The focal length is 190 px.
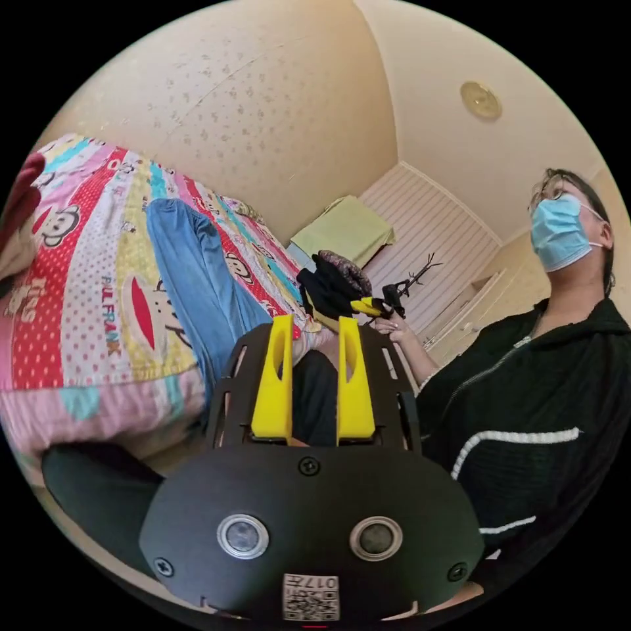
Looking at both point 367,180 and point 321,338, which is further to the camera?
point 367,180

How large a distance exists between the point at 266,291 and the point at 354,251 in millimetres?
2172

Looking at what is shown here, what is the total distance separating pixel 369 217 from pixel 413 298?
5.019 ft

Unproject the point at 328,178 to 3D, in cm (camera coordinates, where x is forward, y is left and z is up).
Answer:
(237.6, -14.5, 221.7)

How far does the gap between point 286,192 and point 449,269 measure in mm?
2855

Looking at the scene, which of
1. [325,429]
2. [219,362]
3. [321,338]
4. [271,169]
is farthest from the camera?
[271,169]

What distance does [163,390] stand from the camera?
0.874 ft

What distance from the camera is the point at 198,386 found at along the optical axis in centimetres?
34.3

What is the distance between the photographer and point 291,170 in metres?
1.935

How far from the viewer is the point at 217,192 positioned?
160.1 cm

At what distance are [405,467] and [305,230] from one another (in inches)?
132.99

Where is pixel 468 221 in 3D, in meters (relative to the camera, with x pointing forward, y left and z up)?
(2.401, -2.706, 1.800)

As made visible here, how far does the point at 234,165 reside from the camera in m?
1.463

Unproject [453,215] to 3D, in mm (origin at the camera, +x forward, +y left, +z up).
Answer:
(2501, -2433, 1908)

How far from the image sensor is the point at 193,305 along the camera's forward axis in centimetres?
44.4

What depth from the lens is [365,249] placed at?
2698 mm

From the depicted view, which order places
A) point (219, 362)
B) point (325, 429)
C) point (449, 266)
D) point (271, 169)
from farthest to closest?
point (449, 266) > point (271, 169) > point (325, 429) > point (219, 362)

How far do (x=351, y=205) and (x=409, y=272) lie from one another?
1526 mm

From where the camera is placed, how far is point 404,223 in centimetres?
284.3

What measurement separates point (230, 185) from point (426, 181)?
11.371 ft

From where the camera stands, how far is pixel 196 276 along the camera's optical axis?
1.745 ft

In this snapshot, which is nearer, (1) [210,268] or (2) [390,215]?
(1) [210,268]
